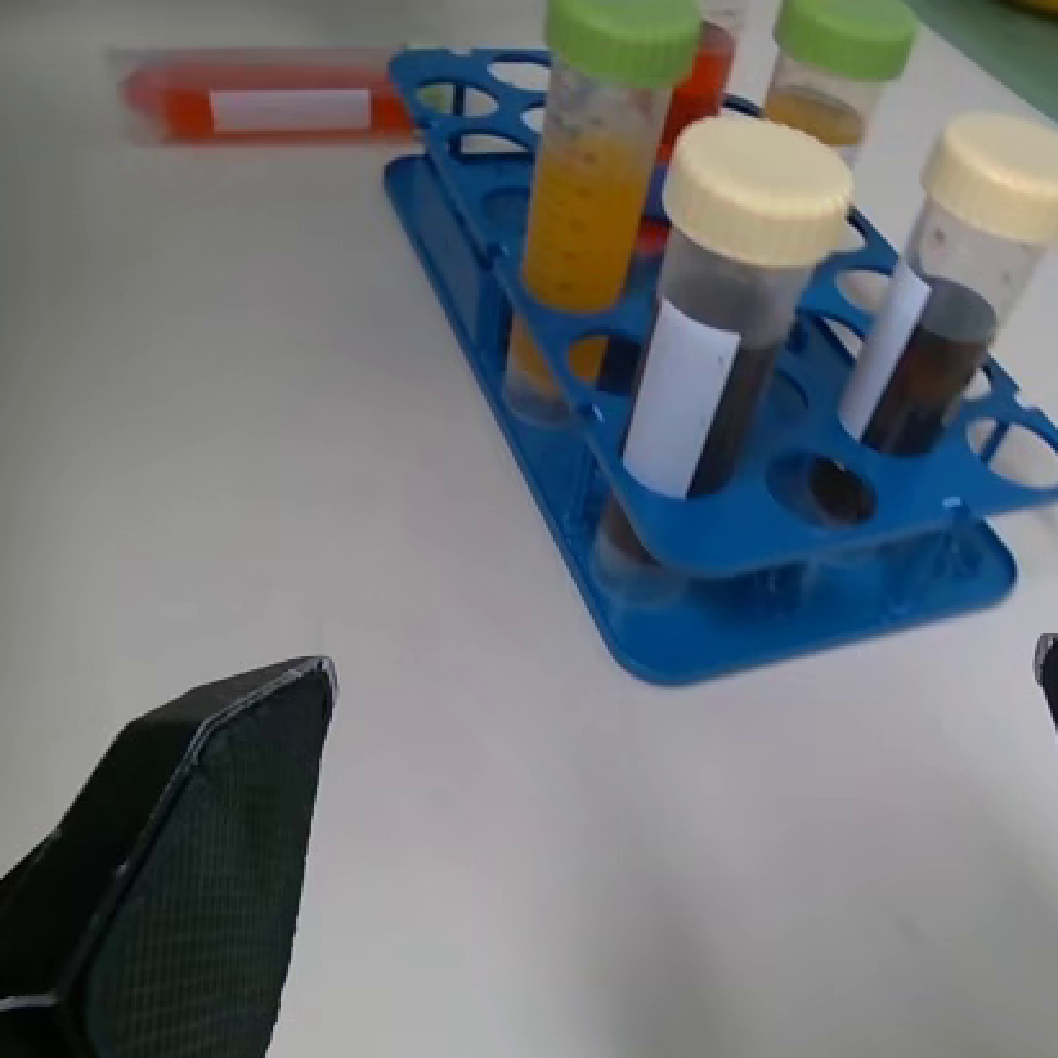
Pick the farther one: the cream cap @ (x=755, y=191) or the green cap @ (x=642, y=45).
The green cap.
Can you estimate how wide the cream cap @ (x=755, y=191) actually is?
About 33 millimetres.
